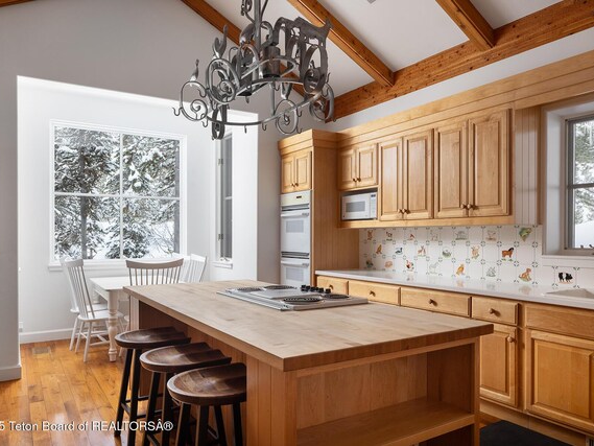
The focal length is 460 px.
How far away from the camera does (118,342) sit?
2573 millimetres

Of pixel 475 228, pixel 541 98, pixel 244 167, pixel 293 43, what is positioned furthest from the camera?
pixel 244 167

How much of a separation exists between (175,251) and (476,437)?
5005mm

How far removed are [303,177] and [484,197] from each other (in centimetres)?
198

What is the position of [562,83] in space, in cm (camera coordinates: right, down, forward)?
(160, -84, 274)

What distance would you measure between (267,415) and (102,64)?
150 inches

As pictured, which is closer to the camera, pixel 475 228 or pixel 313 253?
pixel 475 228

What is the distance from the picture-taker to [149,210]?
5953 millimetres

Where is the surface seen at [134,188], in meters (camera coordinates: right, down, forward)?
(-2.08, -0.44, 5.86)

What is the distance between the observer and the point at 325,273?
4.38 metres

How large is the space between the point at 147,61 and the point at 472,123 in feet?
9.92

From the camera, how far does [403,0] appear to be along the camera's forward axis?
3.60 meters

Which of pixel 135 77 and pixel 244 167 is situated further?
pixel 244 167

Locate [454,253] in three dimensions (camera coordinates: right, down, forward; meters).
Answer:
(1.30, 0.25, 3.74)

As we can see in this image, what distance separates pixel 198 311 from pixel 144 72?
311 centimetres

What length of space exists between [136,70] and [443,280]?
3344mm

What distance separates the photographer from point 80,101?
5435 mm

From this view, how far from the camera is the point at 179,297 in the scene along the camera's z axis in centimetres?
253

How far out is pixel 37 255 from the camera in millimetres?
5133

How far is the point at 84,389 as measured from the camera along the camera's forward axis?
3.55m

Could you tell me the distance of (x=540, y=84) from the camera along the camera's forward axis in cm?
286

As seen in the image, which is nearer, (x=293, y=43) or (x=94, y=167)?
(x=293, y=43)

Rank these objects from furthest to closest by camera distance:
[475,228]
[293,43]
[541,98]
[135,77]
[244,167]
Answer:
[244,167], [135,77], [475,228], [541,98], [293,43]
